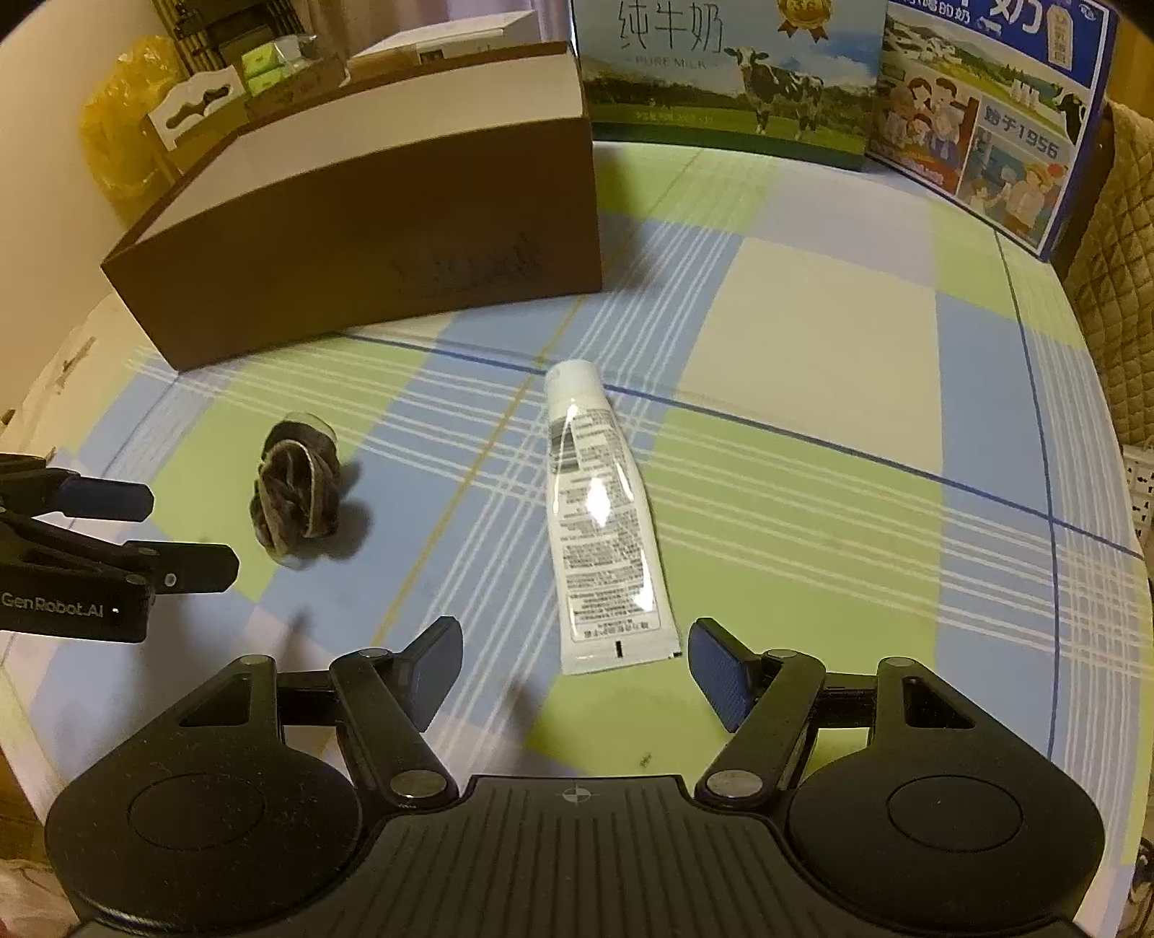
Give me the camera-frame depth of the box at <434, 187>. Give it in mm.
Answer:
245 millimeters.
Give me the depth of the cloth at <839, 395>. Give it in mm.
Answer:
259 millimeters.
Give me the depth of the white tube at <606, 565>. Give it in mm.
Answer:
213 millimeters.
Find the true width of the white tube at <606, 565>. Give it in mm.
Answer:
Roughly 42 millimeters.
